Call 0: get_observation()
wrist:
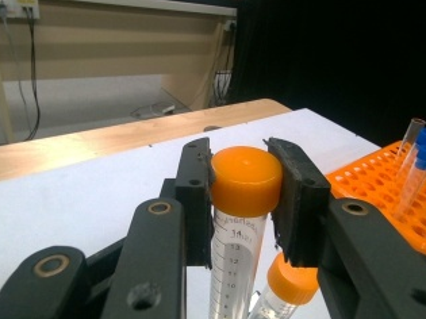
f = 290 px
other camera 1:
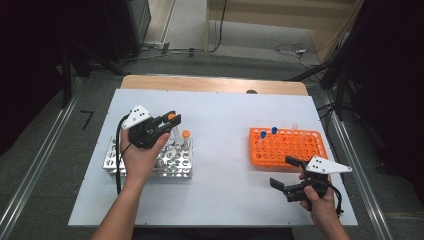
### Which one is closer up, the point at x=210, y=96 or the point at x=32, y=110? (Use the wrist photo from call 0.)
Looks like the point at x=32, y=110.

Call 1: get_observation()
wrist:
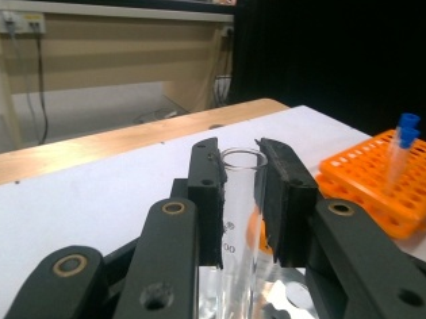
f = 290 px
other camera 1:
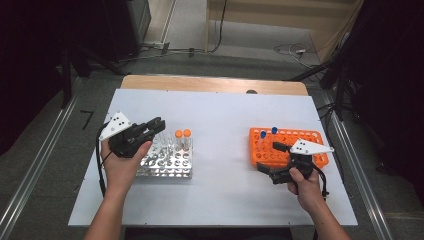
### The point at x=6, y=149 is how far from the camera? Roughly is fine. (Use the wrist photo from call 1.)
That's 1.5 m.

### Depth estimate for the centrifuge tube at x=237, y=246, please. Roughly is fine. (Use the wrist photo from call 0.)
That's 0.1 m.

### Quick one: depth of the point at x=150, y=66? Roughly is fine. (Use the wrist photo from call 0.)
It's 1.7 m away.

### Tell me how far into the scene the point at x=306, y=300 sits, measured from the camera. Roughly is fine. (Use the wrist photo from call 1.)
It's about 0.2 m away.

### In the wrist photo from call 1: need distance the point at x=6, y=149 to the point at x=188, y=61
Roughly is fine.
They're about 1.1 m apart.

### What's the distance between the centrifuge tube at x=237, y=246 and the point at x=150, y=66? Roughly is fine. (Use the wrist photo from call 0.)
My estimate is 1.7 m.

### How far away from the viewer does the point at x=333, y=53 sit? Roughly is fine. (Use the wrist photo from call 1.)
Its depth is about 1.2 m.

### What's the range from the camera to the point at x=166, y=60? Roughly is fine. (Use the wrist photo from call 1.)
Somewhere near 1.7 m.

